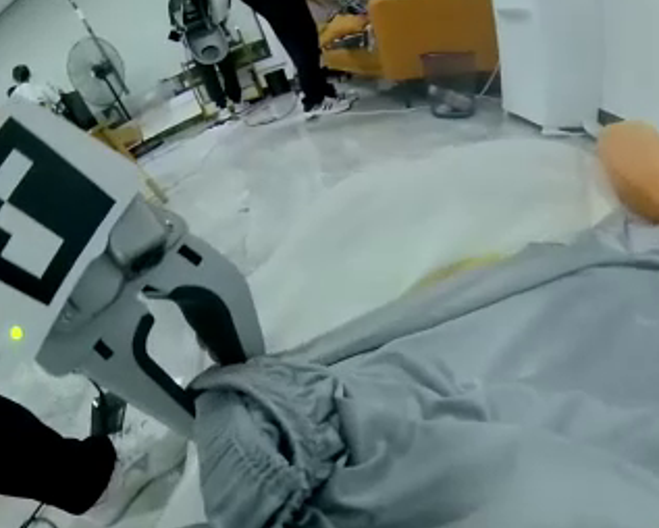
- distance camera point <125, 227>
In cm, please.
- 12.5 cm
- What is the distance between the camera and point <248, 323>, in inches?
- 7.1 in
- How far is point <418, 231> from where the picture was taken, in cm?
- 36.0 cm
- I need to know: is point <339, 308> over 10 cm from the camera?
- yep
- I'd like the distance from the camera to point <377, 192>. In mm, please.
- 446 mm
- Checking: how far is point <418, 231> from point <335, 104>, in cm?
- 189.6 cm
